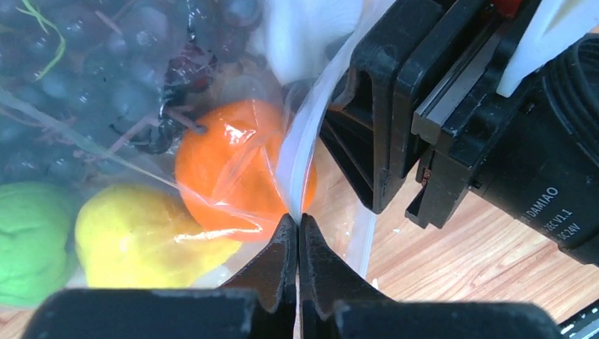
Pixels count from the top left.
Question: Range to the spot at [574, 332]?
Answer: 28.2 centimeters

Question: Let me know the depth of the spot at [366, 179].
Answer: 16.0 centimeters

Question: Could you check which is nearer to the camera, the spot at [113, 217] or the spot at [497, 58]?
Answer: the spot at [497, 58]

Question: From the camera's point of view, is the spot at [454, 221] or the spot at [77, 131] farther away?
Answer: the spot at [454, 221]

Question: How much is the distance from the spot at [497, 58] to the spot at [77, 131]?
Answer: 19.0 centimeters

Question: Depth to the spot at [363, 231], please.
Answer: 25.3 centimeters

